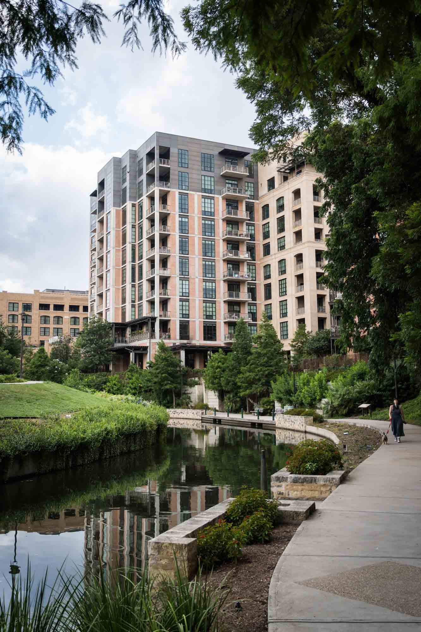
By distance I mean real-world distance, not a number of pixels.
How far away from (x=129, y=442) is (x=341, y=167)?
1613 cm

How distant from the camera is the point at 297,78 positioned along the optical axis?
5.05 metres

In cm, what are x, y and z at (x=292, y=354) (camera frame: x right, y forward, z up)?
(946, 6219, -440)

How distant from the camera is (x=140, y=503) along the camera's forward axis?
14.1m

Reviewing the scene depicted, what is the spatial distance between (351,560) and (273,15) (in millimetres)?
5303

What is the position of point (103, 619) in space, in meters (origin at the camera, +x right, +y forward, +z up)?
(-0.74, 3.71, -2.09)

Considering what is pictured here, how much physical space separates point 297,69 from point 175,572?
4841 mm

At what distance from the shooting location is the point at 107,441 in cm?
2383

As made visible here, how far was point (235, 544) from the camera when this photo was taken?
6316 mm

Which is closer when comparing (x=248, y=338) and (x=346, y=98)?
(x=346, y=98)

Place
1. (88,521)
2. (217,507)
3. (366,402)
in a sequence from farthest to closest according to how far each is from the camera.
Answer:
(366,402)
(88,521)
(217,507)

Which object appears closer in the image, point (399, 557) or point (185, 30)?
point (399, 557)

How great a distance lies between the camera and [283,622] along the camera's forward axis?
14.0 feet

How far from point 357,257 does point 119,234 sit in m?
60.6

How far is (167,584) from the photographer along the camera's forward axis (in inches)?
184

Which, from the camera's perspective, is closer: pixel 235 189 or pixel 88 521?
pixel 88 521

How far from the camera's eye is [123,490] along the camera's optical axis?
1614 cm

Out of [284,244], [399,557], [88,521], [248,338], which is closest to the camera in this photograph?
[399,557]

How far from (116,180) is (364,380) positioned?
171 feet

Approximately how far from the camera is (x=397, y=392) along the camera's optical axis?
99.9 feet

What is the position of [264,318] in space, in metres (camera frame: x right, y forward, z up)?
(5.07, 50.81, -0.22)

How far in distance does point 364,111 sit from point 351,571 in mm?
14735

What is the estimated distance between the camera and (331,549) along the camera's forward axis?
6297mm
